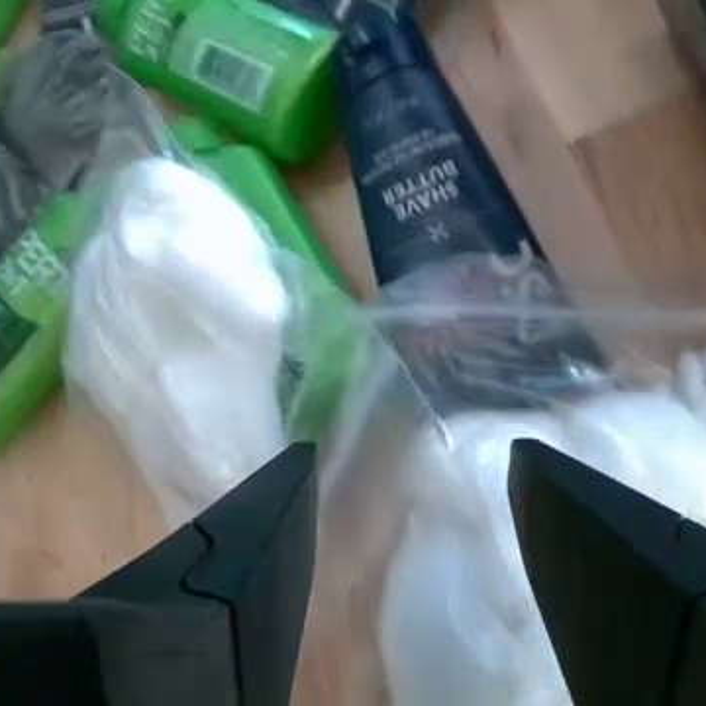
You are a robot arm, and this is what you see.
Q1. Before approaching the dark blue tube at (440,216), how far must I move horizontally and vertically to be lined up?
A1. 0.7 centimetres to the right; 3.3 centimetres up

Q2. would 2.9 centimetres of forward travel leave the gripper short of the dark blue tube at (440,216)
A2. Yes

